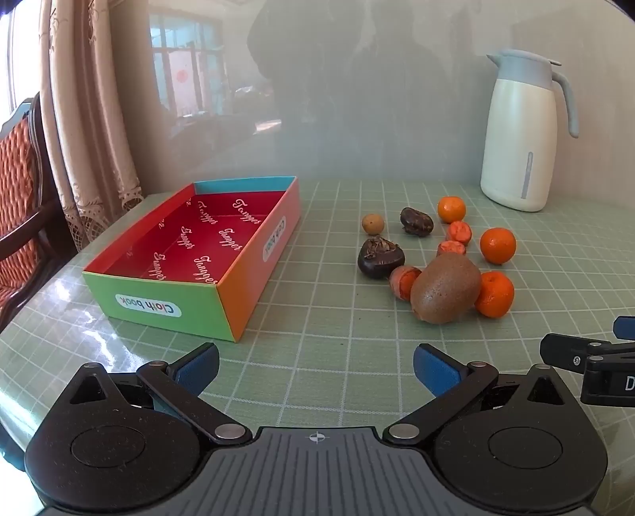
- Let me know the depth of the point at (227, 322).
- 21.5 centimeters
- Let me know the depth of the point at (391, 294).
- 27.2 centimeters
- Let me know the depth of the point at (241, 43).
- 43.4 centimeters
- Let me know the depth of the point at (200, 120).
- 53.8 centimeters
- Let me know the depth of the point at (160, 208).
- 35.5 centimeters
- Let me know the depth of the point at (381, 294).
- 27.3 centimeters
